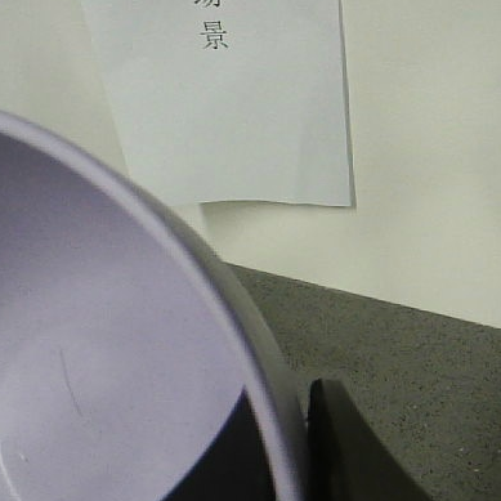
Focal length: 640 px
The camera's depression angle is 37°.
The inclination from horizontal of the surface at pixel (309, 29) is 85°.
